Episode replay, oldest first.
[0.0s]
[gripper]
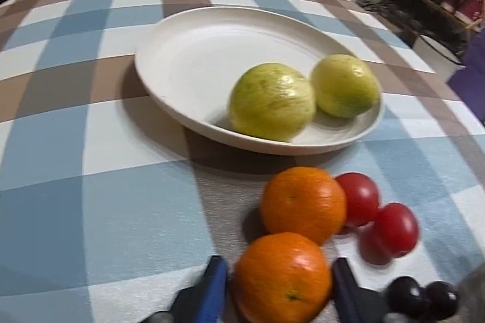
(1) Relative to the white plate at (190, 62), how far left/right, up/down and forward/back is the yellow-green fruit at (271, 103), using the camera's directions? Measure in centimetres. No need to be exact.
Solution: 7 cm right, 6 cm down, 6 cm back.
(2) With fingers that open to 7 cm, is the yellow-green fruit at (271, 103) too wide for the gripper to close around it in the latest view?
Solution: No.
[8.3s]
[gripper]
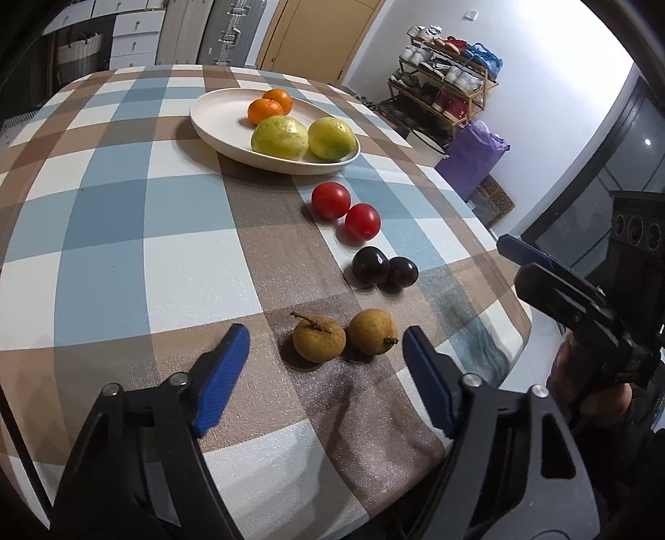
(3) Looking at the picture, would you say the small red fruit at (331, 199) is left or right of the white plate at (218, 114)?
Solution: Right.
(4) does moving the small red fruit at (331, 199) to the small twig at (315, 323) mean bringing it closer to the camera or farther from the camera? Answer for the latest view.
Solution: Closer.
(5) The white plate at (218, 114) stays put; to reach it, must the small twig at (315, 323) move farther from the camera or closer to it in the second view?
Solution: Farther.
